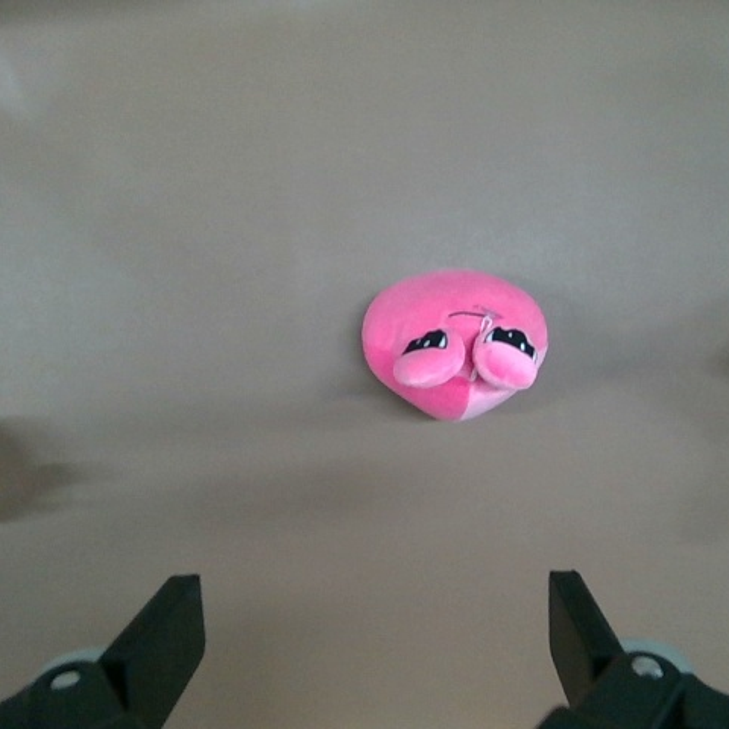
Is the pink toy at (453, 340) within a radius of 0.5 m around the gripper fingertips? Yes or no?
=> Yes
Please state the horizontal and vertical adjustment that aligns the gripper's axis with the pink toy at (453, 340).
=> 0.045 m right and 0.043 m up
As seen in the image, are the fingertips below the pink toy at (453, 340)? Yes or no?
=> Yes
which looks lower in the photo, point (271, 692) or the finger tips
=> Point (271, 692)
